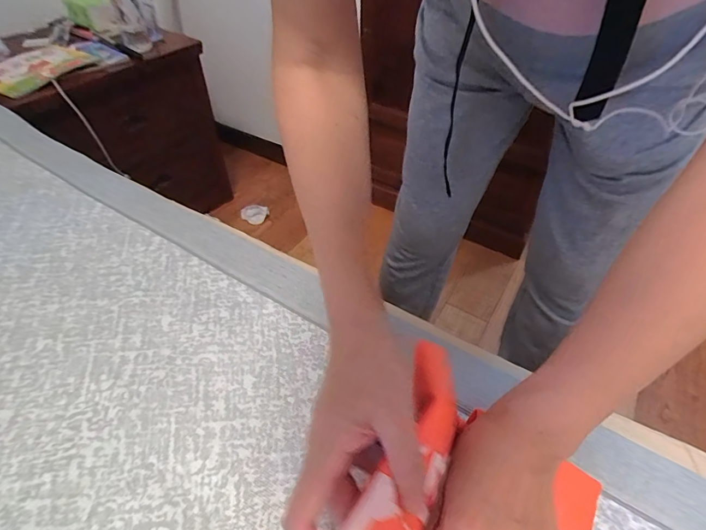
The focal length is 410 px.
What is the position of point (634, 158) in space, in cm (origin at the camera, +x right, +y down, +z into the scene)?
(32.8, -12.4, 46.7)

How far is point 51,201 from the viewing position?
601mm

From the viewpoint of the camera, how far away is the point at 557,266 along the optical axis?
24.12 inches

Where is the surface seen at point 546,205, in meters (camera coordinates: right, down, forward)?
(0.288, -0.089, 0.600)

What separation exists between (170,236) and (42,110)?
1.910 feet

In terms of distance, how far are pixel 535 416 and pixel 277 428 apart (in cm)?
22.0

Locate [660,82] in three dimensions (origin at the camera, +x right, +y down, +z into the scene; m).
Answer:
(0.314, -0.186, 0.408)

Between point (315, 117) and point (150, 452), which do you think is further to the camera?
point (150, 452)

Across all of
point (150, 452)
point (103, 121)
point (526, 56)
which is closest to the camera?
point (150, 452)

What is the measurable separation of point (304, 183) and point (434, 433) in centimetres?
20.1

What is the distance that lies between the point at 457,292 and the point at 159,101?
3.326 feet

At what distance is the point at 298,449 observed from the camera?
0.355m

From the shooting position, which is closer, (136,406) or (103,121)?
(136,406)

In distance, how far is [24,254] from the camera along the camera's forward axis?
52.4cm

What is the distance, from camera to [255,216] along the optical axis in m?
1.439

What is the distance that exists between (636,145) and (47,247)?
2.362 ft

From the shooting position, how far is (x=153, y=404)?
38.2cm

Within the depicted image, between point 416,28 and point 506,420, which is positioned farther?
point 416,28

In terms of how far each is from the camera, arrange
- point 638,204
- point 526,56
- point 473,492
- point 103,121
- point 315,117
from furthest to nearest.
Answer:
point 103,121, point 638,204, point 526,56, point 315,117, point 473,492

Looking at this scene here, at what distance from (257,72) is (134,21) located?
1.521 feet

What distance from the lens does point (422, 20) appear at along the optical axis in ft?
1.808

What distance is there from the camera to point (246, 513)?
0.323 meters

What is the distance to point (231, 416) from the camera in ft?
1.233
